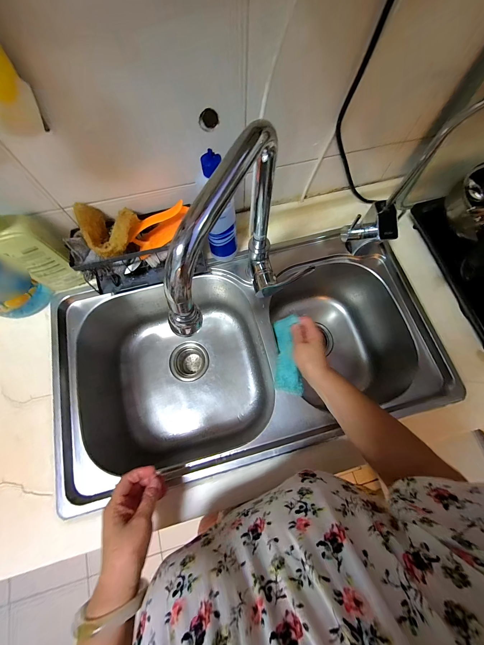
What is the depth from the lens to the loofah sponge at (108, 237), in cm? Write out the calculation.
Opposite edges: (75, 220), (139, 220)
Real span parallel to the image plane ≈ 11.3 cm
Span in the image = 139 - 75 = 64 px
Focal length ≈ 240 px
Depth = focal length · real span / span in the image = 240 · 11.3 / 64 = 42.4 cm
